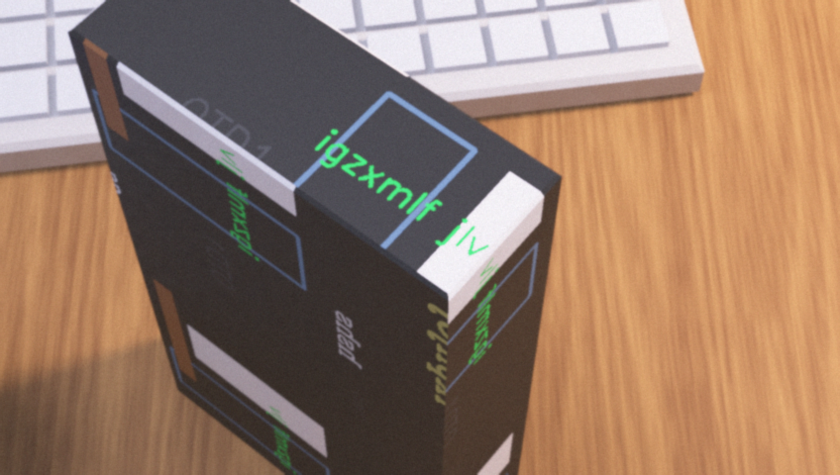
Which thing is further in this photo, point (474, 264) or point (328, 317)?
point (328, 317)

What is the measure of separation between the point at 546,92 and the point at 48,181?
0.505 feet

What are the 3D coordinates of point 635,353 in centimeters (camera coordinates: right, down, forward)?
(6.1, 3.3, 44.5)

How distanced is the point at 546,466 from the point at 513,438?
5.5 cm

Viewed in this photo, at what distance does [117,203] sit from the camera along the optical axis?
0.471 metres

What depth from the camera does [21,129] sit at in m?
0.468

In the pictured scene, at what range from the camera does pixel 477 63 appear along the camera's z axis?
0.477 metres

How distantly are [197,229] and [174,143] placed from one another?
0.031 m

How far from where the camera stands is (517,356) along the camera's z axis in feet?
1.091

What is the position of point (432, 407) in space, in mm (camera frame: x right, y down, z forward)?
(2, 34, 312)

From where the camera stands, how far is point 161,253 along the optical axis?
1.177ft

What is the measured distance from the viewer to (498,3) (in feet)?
1.603

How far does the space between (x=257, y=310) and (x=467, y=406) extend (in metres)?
0.053

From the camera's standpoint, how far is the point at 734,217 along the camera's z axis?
46.9 centimetres

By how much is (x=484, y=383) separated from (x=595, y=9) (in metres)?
0.198

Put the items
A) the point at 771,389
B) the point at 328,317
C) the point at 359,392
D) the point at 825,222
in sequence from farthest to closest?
the point at 825,222 → the point at 771,389 → the point at 359,392 → the point at 328,317

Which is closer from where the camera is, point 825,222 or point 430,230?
point 430,230

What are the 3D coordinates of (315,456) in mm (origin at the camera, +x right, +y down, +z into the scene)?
(-26, 55, 393)

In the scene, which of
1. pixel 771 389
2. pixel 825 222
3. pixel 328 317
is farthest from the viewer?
pixel 825 222

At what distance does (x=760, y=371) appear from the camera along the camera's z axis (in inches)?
17.42

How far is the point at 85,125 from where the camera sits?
46.8cm

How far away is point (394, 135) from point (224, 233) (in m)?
0.053
